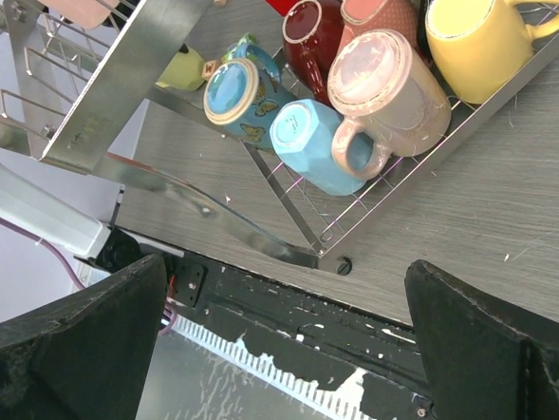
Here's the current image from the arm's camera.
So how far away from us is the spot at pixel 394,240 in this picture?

48.8 cm

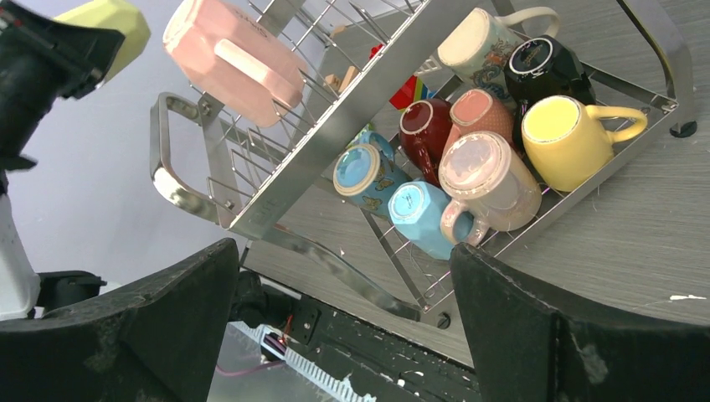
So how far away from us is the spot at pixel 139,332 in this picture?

8.1 cm

